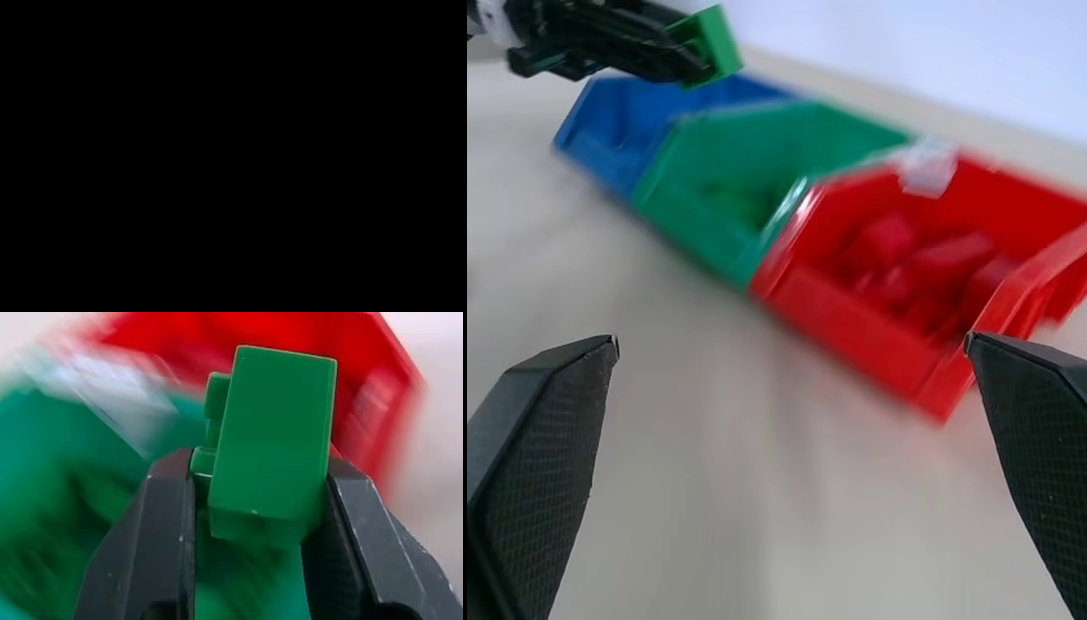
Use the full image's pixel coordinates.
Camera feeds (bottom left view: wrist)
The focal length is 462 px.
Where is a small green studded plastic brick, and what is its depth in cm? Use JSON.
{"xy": [268, 445], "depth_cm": 8.2}
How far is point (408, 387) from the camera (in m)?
0.270
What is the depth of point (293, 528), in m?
0.078
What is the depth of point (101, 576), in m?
0.062
